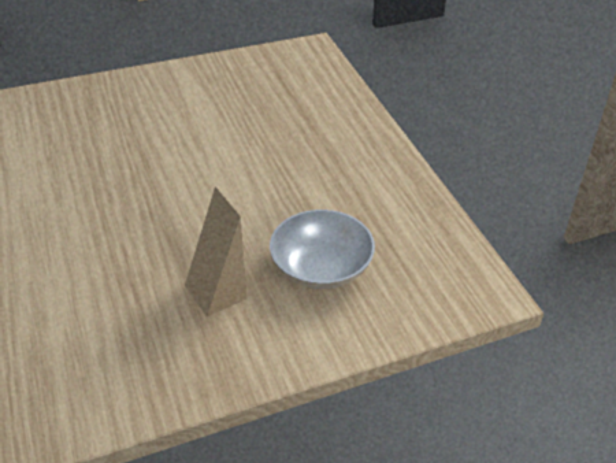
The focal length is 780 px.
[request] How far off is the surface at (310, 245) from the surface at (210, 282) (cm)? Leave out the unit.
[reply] 16.4
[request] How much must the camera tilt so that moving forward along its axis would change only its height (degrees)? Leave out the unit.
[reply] 47
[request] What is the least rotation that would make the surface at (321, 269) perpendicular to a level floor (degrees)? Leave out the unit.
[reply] 90
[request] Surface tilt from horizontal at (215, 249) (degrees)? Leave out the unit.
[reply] 68
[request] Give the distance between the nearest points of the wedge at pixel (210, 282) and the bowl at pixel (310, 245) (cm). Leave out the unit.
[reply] 4.4
